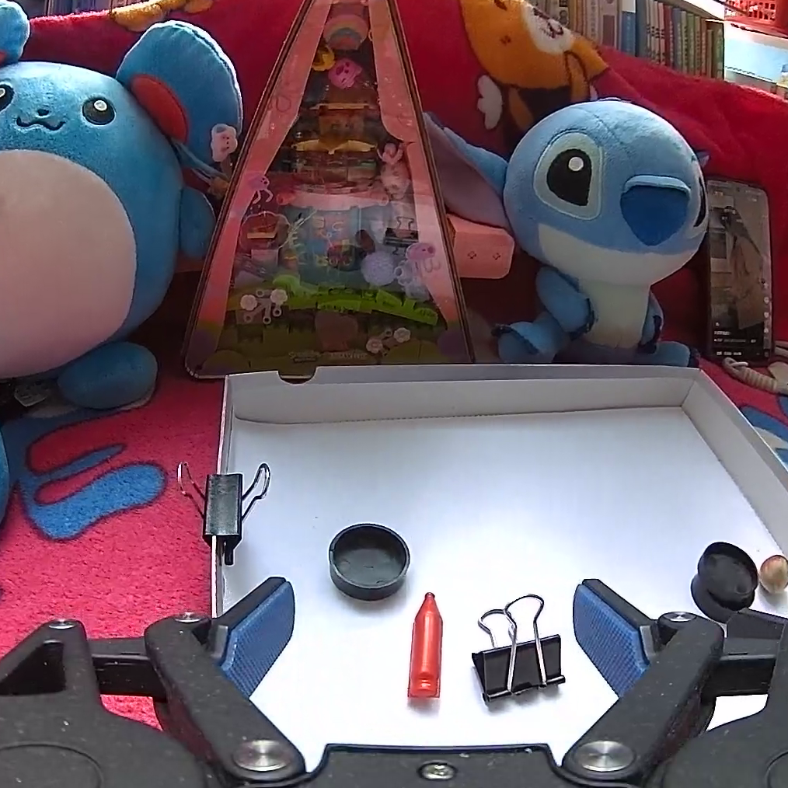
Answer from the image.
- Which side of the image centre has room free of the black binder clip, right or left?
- left
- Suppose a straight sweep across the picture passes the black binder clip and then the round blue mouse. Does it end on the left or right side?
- left
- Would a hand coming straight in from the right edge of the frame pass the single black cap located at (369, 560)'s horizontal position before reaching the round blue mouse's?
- yes
